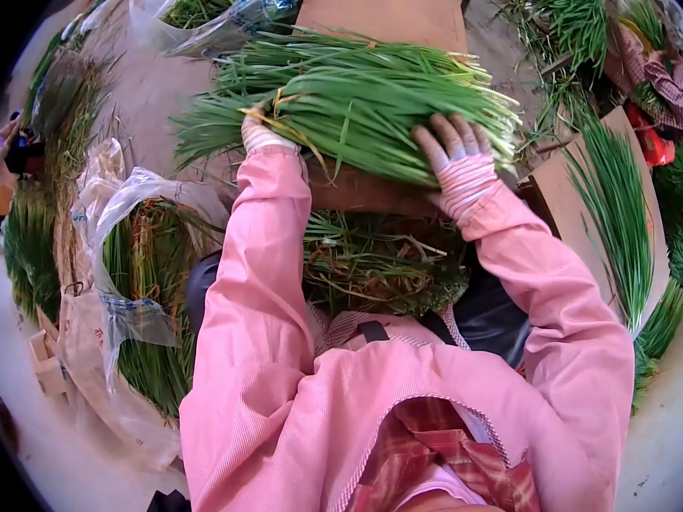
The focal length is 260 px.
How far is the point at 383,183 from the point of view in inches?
15.21

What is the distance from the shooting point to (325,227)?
0.599 meters

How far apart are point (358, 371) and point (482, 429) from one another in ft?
0.424

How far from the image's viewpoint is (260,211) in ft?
0.957

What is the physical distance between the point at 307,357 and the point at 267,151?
253mm

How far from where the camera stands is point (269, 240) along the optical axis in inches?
11.07

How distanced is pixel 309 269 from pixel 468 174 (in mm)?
417

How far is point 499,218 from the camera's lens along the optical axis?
10.53 inches

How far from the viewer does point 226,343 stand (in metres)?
0.229

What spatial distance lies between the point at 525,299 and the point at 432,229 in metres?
0.292

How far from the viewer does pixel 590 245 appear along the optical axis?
0.328 metres

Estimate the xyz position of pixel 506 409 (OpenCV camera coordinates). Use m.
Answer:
(0.139, 0.134, 0.164)

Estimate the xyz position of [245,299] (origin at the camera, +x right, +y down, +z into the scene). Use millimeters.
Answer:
(-106, 47, 274)

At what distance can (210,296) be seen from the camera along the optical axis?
27.2 centimetres

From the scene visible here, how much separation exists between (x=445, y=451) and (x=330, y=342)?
0.309 metres

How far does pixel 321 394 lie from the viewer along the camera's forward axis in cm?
18.6

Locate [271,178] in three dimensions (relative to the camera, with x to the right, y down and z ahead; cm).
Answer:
(-8.6, -9.3, 30.1)
